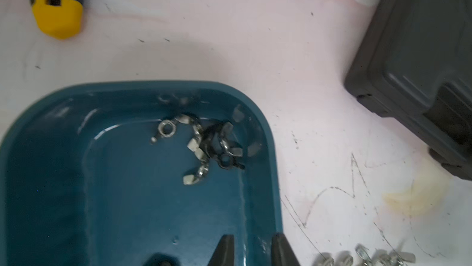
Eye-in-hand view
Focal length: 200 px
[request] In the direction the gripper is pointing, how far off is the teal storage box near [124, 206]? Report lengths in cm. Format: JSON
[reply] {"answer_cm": 7.1}
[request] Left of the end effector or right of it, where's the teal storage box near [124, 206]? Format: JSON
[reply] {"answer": "left"}
